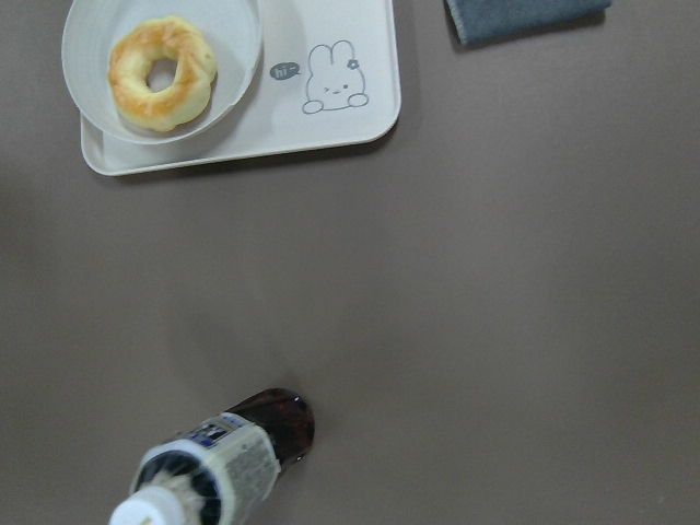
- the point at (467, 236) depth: 417 mm
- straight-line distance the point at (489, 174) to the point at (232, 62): 252 mm
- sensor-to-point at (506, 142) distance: 416 mm
